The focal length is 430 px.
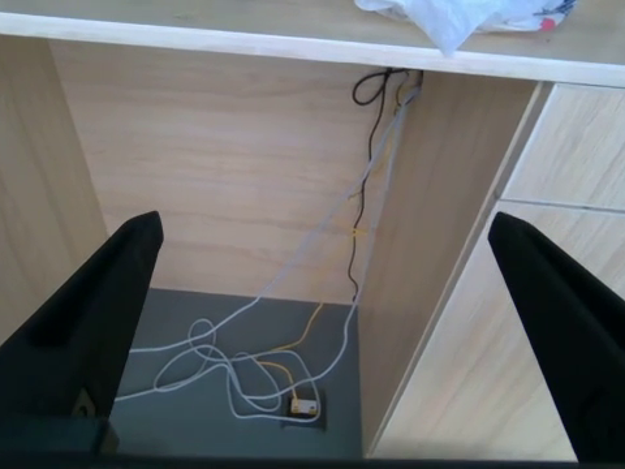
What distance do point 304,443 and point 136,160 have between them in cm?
79.9

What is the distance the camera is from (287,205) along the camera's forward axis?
1104 millimetres

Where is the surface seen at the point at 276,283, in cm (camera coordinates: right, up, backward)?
(-10.8, -14.7, -129.6)

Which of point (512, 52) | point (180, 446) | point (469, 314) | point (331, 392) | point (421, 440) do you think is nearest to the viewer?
point (512, 52)

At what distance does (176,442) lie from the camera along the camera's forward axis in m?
1.034

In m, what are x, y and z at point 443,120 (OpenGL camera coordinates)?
(0.201, 0.175, -0.679)

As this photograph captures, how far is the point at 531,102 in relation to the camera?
425mm

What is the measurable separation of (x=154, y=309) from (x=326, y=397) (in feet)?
1.848

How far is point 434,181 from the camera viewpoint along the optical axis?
0.694 meters

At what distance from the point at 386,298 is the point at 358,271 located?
0.977 ft

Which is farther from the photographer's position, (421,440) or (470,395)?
(421,440)

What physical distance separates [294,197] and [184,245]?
0.360 meters

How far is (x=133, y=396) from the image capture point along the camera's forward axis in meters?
1.099

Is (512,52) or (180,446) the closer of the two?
(512,52)

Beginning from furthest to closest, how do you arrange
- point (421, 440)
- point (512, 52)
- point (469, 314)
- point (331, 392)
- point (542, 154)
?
1. point (331, 392)
2. point (421, 440)
3. point (469, 314)
4. point (542, 154)
5. point (512, 52)

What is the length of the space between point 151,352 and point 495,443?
0.872 meters

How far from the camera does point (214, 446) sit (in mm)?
1038

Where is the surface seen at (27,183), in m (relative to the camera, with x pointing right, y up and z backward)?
(-0.561, 0.101, -0.840)

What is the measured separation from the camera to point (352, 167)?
1024 millimetres

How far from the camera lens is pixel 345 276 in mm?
1267

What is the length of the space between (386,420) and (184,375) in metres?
0.564

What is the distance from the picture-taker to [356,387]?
115.8 centimetres

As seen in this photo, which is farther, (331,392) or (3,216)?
(331,392)
